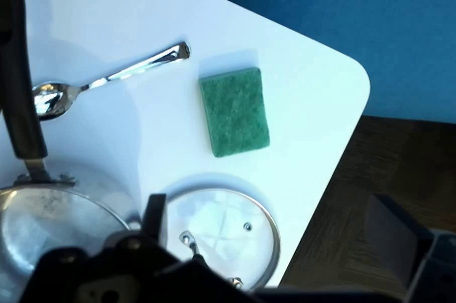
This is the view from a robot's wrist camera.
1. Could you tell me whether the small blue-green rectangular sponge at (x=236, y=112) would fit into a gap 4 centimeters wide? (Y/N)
N
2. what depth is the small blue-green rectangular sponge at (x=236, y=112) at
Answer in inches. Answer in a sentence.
The distance from the camera to the small blue-green rectangular sponge at (x=236, y=112) is 15.1 inches.
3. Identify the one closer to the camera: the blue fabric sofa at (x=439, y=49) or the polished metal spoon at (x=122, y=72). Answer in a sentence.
Of the two, the blue fabric sofa at (x=439, y=49) and the polished metal spoon at (x=122, y=72), the one nearest the camera is the polished metal spoon.
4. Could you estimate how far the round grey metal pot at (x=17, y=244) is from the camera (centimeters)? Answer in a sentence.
The depth of the round grey metal pot at (x=17, y=244) is 37.5 centimeters.
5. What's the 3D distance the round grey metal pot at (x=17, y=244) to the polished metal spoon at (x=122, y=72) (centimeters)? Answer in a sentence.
The distance separating the round grey metal pot at (x=17, y=244) and the polished metal spoon at (x=122, y=72) is roughly 20.4 centimeters.
